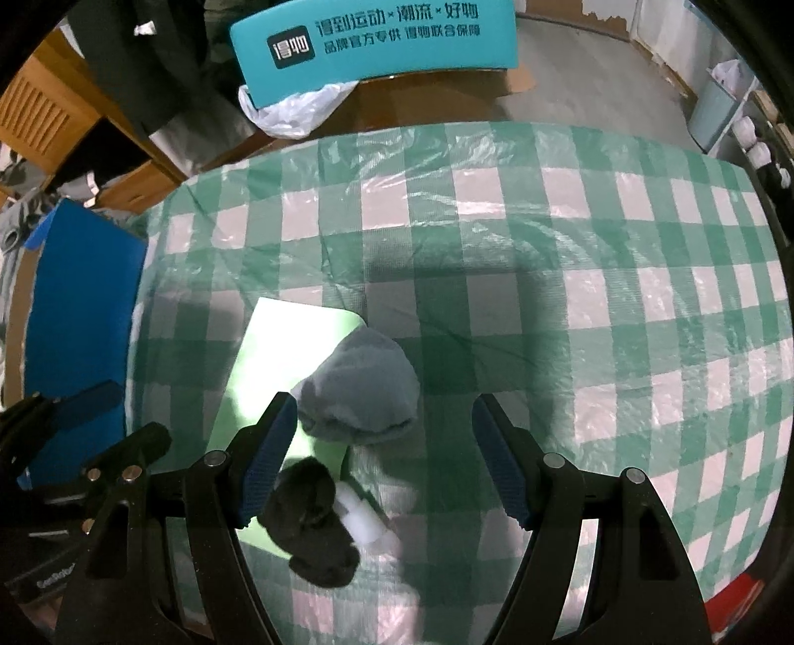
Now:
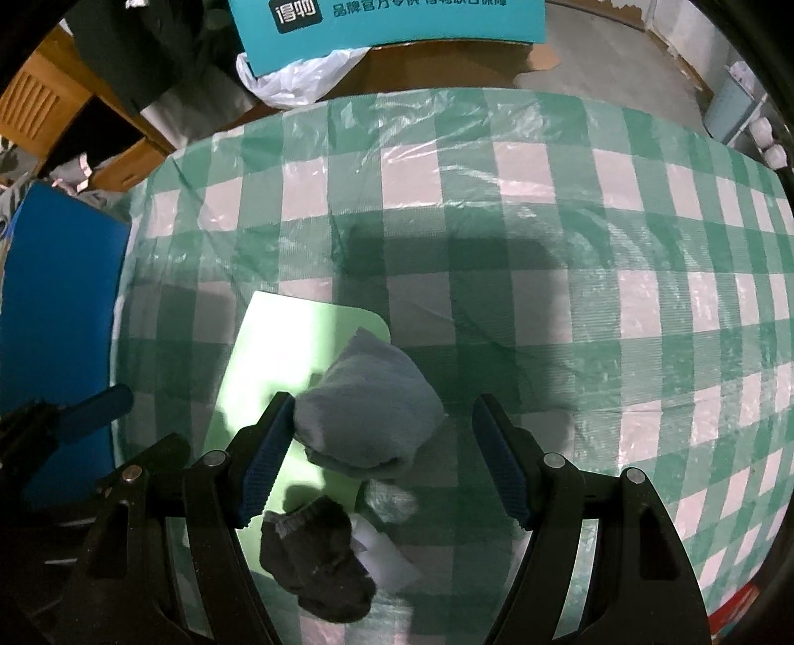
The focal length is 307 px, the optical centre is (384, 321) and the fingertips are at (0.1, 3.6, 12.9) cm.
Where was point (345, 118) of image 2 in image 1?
[332, 154]
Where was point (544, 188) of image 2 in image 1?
[496, 205]
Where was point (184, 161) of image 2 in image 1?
[198, 188]
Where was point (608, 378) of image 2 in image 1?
[558, 363]
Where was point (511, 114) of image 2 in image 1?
[468, 145]
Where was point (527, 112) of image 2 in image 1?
[482, 141]
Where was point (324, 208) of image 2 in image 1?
[315, 230]
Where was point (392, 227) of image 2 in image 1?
[370, 245]
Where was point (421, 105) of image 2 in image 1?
[393, 142]
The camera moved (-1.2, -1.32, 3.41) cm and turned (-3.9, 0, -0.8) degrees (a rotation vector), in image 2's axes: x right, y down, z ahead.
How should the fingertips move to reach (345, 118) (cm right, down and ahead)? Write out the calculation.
Same point in image 1: (332, 154)
Lens distortion: large, but it has little effect on this depth
Without the rotation = (332, 154) rotated by (3.9, 0, 0.8) degrees = (332, 125)
Parallax in x = 332 − 345 = -13 px
Pixels from centre = 332 − 384 = -52 px
Depth = (focal length × move right − pixels from centre × move ahead) ÷ parallax = (307 × (-1.2) − (-52) × 3.41) ÷ (-13) = (-368.4 − (-177.32)) ÷ (-13) = -191.08 ÷ (-13) = 14.7 cm
Right of the camera ≈ -2.2 cm
Down from the camera ≈ -11.6 cm
Offset = (right, down, depth) − fingertips = (-2.2, -11.6, 14.7) − (0.1, 3.6, 12.9) = (-2.3, -15.2, 1.8) cm
Is that point where the fingertips would close? no
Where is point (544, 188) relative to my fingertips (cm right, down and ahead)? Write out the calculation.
Same point in image 1: (496, 205)
Lens distortion: too large to triangulate
Depth ≈ 12.9 cm
Right of the camera ≈ 8.1 cm
Down from the camera ≈ -6.7 cm
Offset = (right, down, depth) − fingertips = (8.1, -6.7, 12.9) − (0.1, 3.6, 12.9) = (8.0, -10.3, 0.0) cm
Is that point where the fingertips would close? no
